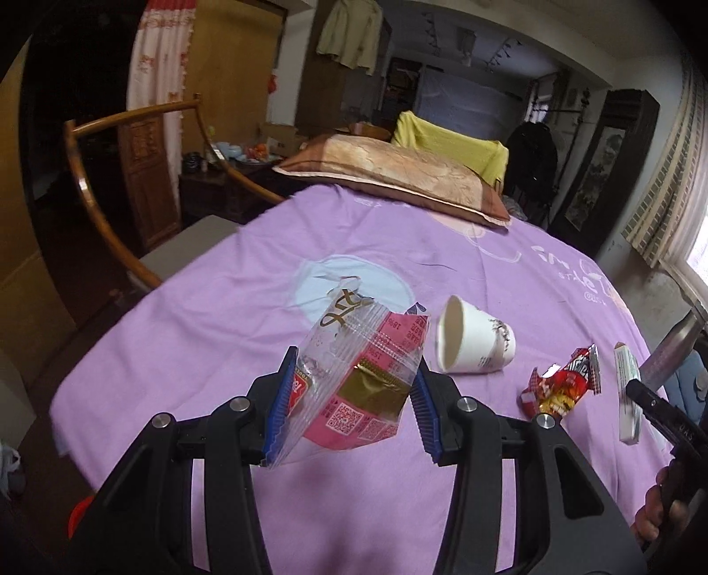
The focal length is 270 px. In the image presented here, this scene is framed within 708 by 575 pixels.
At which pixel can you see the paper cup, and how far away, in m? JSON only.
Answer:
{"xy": [476, 341], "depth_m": 0.256}

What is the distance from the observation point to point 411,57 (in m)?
3.632

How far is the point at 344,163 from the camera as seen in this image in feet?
1.917

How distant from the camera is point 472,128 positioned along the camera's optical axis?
3.936m

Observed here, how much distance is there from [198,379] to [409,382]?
0.192 metres

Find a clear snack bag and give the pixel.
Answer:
(354, 376)

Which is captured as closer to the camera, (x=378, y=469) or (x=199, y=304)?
(x=378, y=469)

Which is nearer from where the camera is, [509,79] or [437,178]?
[437,178]

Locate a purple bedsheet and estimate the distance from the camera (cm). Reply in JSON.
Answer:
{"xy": [336, 248], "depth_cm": 40.4}

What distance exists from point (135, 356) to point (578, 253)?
42.80 inches

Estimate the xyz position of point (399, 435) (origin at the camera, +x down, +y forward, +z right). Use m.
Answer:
(0.127, 0.204, 0.038)

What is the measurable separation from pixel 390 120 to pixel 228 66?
3026 millimetres

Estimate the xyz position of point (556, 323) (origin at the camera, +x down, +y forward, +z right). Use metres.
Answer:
(0.066, 0.372, 0.348)

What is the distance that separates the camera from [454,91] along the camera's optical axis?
371.5 centimetres

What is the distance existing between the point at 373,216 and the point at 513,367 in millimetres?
377

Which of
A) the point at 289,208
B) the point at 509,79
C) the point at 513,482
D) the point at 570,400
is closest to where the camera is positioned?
the point at 513,482

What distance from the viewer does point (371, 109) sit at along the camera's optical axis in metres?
2.747

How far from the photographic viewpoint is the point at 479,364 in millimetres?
259

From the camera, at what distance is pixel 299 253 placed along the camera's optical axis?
372mm

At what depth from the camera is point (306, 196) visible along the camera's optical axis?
52.6cm
